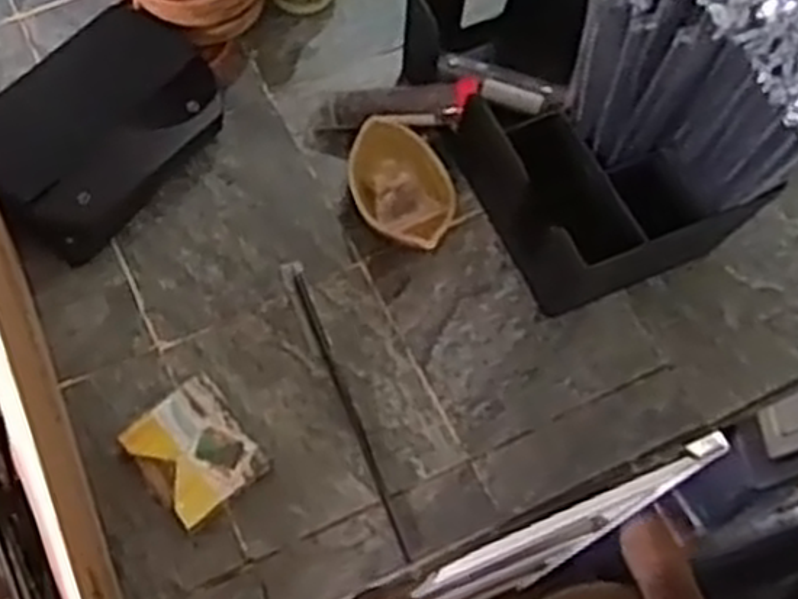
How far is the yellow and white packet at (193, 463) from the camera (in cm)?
64.8
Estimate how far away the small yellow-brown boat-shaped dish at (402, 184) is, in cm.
72.8
